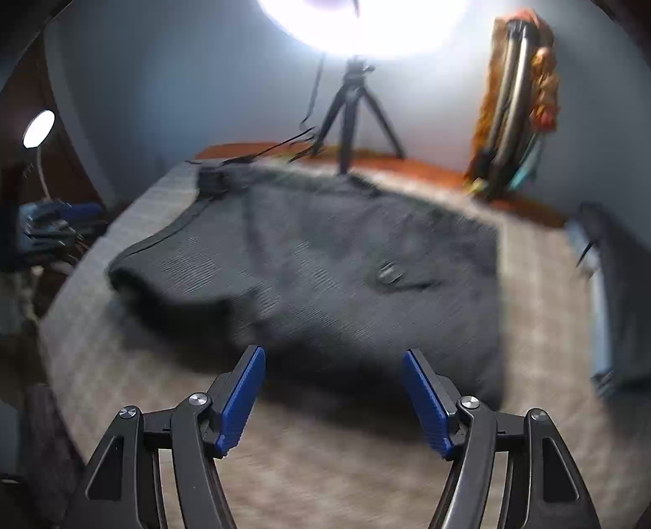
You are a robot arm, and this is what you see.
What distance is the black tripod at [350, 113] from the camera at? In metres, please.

roughly 0.304 m

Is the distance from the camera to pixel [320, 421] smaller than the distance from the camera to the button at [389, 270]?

yep

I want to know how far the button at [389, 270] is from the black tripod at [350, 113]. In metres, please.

roughly 0.224 m

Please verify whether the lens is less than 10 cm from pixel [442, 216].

nope

